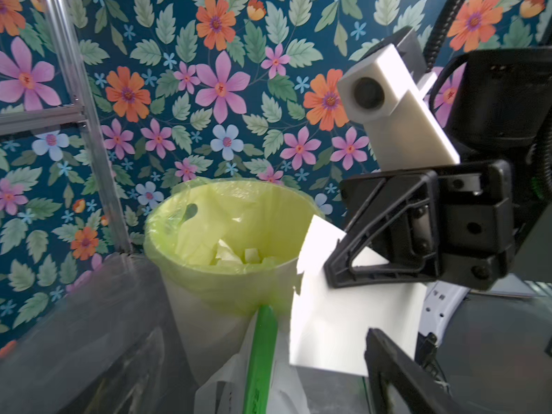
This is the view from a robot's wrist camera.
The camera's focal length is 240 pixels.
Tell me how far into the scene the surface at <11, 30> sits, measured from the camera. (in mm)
436 mm
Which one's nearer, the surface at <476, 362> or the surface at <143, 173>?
The surface at <476, 362>
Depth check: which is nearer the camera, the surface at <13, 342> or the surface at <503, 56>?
The surface at <503, 56>
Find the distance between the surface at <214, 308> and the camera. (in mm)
280 mm
